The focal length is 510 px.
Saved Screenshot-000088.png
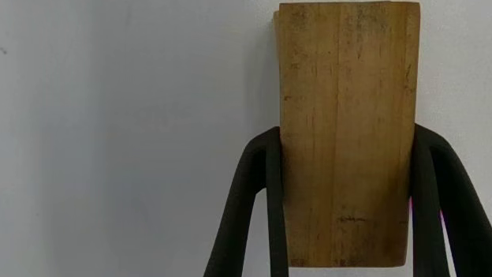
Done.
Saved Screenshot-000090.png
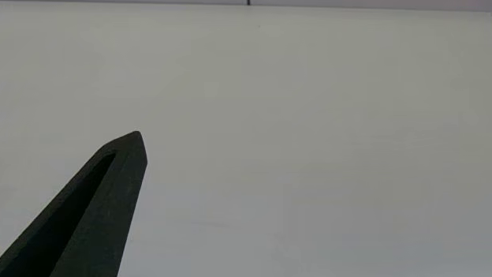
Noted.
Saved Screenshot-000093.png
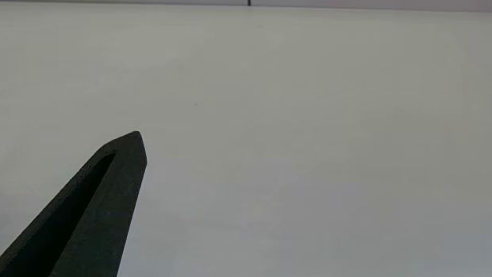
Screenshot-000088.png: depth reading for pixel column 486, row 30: 0.186 meters
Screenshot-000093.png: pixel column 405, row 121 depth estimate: 0.496 meters
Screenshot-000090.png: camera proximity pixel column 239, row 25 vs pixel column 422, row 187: pixel column 422, row 187
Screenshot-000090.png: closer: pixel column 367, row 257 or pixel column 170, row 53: pixel column 367, row 257
